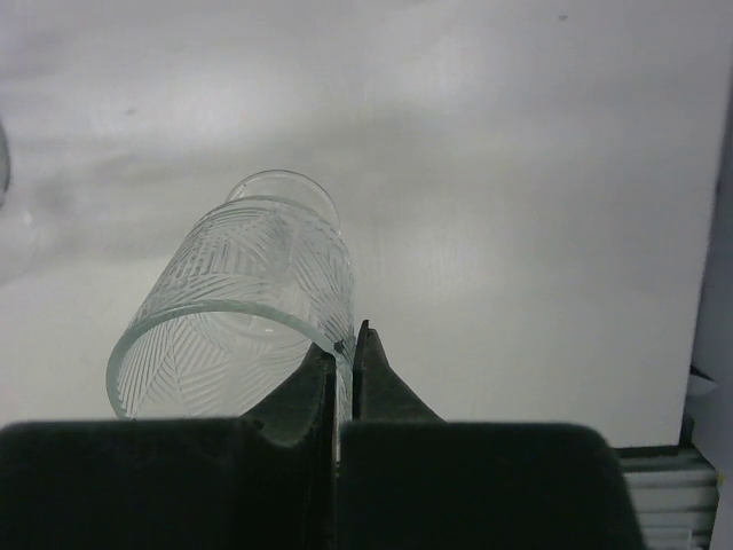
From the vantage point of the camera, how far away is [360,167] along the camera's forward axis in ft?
1.060

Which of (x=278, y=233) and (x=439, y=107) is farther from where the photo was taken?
(x=439, y=107)

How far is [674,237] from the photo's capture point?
0.325 meters

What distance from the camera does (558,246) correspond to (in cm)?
33.3

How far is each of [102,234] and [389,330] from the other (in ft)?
0.796

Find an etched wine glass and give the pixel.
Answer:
[242,311]

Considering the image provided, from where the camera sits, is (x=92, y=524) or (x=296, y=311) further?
(x=296, y=311)

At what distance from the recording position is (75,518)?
0.030m

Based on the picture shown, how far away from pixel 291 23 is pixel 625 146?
0.786 feet

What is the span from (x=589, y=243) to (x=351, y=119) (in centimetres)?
19.5

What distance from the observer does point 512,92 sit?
298mm

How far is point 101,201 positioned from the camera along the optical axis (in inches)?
13.61

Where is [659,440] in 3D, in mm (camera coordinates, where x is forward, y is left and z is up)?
(388, -253, -143)

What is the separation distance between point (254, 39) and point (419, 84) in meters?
0.114

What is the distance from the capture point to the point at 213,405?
15.0 cm

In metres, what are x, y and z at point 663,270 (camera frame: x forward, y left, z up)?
(0.334, -0.221, 0.005)

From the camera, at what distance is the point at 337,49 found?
0.972ft

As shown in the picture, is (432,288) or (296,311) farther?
(432,288)
